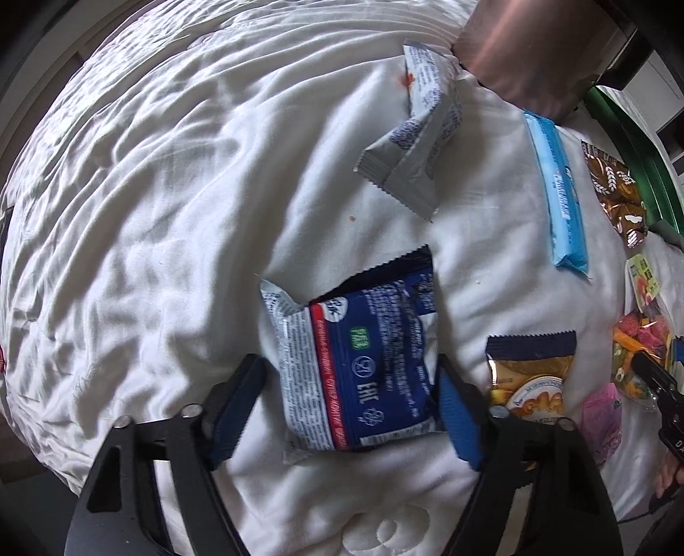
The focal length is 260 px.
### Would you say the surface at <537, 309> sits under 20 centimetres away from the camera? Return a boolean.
True

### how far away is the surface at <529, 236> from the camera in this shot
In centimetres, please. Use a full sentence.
From the viewpoint of this photo, the surface at <529, 236> is 9.5 centimetres away.

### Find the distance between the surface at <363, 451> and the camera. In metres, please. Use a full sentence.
From where the picture was taken, the surface at <363, 451> is about 0.090 metres away.

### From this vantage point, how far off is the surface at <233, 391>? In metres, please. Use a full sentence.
In this image, the depth of the surface at <233, 391> is roughly 0.075 metres.

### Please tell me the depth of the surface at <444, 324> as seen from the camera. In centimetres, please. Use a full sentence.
The distance between the lens and the surface at <444, 324> is 9.6 centimetres.

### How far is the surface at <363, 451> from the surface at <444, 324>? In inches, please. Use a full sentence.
The distance separating the surface at <363, 451> and the surface at <444, 324> is roughly 2.3 inches.

